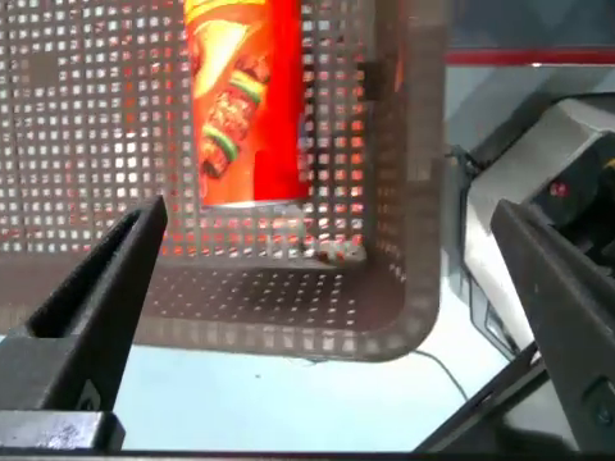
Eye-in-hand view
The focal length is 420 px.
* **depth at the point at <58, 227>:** 12.8 inches
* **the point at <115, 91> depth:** 12.2 inches
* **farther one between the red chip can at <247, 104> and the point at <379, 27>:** the point at <379, 27>
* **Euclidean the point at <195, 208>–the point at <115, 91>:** 4.1 inches
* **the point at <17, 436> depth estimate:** 2.4 inches
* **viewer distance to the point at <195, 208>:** 12.0 inches
